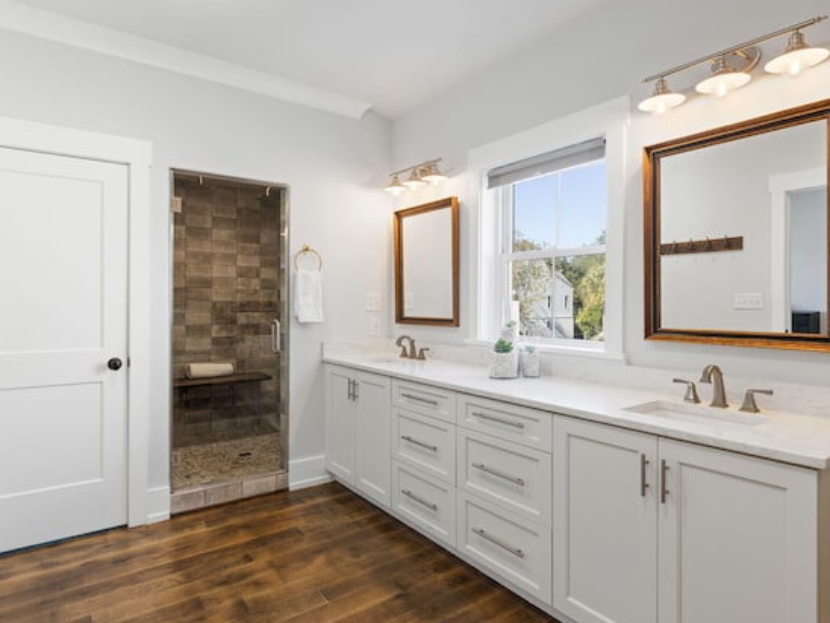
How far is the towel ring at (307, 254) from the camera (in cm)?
346.1
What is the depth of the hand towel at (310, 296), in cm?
341.0
